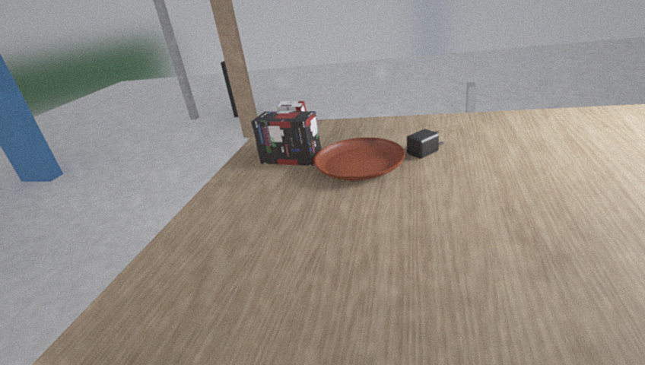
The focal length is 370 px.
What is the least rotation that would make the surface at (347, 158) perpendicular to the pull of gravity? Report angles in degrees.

0

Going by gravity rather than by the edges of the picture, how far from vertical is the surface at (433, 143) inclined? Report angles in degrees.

0

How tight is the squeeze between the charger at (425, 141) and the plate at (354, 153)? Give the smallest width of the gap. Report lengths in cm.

1.1

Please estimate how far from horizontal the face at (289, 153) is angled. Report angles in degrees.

90

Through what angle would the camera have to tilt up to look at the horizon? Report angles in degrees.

29

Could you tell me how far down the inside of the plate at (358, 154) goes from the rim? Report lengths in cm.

1.5

